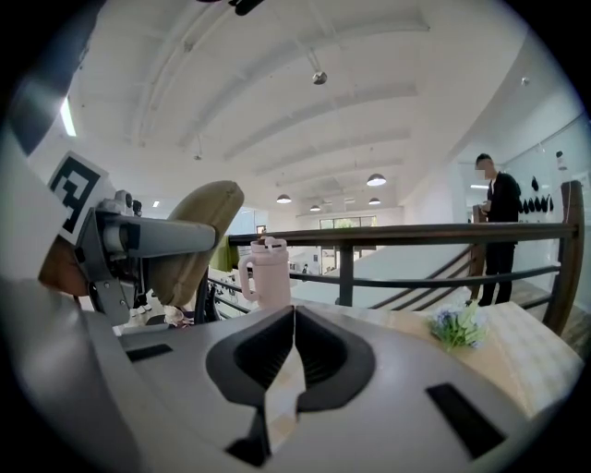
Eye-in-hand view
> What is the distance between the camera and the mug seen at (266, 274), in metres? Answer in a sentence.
From the lens, the mug seen at (266, 274) is about 0.301 m away.
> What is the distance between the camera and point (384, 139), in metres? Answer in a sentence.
From the lens, point (384, 139) is about 3.106 m away.
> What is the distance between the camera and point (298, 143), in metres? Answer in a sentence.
From the lens, point (298, 143) is about 3.724 m away.
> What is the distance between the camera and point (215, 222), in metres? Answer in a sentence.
From the lens, point (215, 222) is about 0.133 m away.
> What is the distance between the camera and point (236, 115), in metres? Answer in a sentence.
From the lens, point (236, 115) is about 2.380 m away.
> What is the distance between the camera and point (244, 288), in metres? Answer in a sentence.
From the lens, point (244, 288) is about 0.291 m away.
